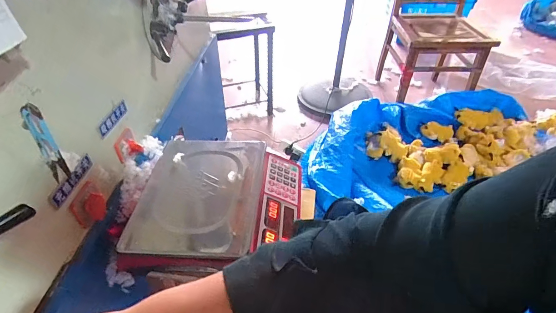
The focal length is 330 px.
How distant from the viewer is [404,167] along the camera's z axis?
1.412 m

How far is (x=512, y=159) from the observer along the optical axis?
1.414 metres

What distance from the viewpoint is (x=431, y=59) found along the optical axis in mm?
2283

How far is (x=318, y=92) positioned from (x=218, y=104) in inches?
22.88

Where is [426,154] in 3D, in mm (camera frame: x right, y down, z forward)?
(635, -7, 1414)

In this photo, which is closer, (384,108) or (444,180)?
(444,180)

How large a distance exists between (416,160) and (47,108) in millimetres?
1349

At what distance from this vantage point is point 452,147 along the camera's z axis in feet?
4.679

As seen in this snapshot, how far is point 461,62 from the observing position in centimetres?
188.6

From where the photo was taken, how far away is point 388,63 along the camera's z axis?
6.999 feet

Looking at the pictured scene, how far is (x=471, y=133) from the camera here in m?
1.589

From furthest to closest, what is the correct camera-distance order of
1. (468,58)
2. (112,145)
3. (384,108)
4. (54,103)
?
(468,58), (384,108), (112,145), (54,103)

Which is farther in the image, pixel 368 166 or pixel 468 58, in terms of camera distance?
pixel 468 58

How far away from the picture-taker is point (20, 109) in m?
0.415

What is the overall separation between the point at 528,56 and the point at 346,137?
5.170 ft

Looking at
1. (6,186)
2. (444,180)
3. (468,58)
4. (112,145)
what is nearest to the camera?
(6,186)

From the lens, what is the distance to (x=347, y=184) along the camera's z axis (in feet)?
3.969

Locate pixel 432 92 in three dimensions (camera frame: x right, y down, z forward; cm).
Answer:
(98.2, -40.9, 210.3)

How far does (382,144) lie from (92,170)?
4.000 ft

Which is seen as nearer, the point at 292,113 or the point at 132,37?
the point at 132,37

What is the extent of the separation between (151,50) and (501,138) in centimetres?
145.1

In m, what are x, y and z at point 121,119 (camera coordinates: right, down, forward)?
(-0.304, -0.072, 0.647)
